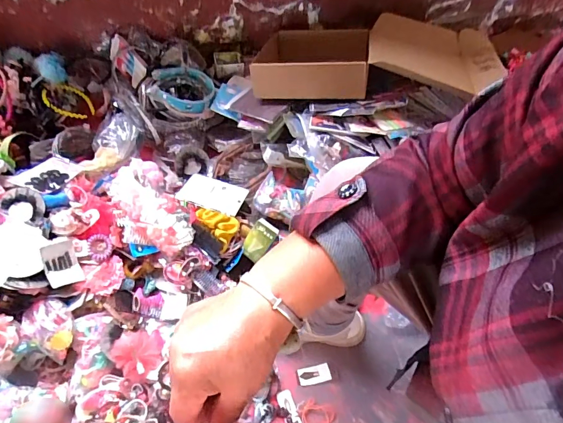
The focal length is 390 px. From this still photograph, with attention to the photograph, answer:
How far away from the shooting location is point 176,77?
1.041m

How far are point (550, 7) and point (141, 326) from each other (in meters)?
1.591

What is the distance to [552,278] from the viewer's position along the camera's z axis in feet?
0.662

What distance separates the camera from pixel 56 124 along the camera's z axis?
1.102 metres

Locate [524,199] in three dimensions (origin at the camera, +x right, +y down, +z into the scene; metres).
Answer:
(0.150, -0.007, 0.244)

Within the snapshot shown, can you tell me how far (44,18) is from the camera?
46.13 inches

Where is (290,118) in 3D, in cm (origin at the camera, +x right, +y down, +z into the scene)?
(2.2, -22.2, 94.2)

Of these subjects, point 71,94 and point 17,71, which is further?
point 71,94

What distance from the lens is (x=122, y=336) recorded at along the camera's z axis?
0.745m

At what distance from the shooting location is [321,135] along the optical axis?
873 mm

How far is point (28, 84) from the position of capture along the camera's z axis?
1.040 metres

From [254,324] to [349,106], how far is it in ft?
2.415

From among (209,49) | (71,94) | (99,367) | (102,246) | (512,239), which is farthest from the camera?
(209,49)

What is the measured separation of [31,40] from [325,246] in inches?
54.25

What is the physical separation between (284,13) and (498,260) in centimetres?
116.2

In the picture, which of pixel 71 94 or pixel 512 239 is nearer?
pixel 512 239

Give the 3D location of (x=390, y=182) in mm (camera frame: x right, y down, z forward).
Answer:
(94, -25, 339)

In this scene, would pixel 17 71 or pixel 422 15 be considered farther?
pixel 422 15

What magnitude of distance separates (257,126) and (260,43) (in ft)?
1.660

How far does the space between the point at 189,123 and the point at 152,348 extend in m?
0.577

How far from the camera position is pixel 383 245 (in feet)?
1.035

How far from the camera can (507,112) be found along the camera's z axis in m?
0.259

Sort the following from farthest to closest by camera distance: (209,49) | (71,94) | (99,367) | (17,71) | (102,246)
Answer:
(209,49) → (71,94) → (17,71) → (102,246) → (99,367)
